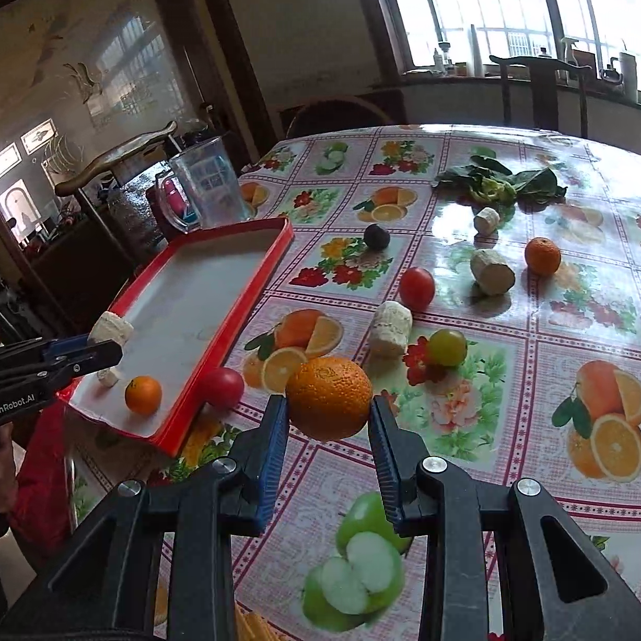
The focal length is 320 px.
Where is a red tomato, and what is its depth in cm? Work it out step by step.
Pixel: (417, 286)
Opposite edges: (416, 267), (416, 311)
Size in pixels = 311 - 267 = 44 px
True size ≈ 3.4 cm
Depth = focal length · true size / size in pixels = 320 · 3.4 / 44 = 24.7 cm
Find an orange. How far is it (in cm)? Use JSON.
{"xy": [330, 392], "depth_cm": 11.3}
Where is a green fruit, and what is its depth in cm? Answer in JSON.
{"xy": [365, 517], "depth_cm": 15.5}
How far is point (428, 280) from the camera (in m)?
0.242
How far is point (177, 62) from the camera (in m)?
1.191
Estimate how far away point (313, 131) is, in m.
1.691
